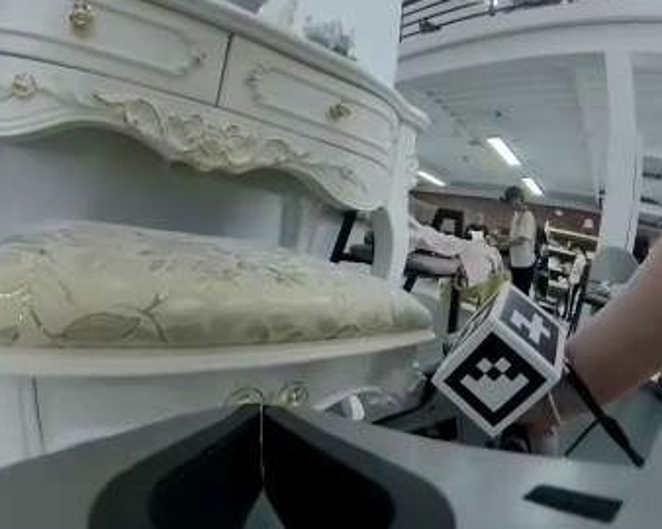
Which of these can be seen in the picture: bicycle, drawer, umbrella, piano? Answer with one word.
Drawer
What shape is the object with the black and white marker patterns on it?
A cube
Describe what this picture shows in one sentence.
A gripper's dark jaws are in front of an ornate white dressing table and a stool with a floral cushioned seat, with a person's arm and a cube covered in black and white markers on the right and people in a large room behind.
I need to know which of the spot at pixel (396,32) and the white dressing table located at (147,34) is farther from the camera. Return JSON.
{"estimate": "spot at pixel (396,32)"}
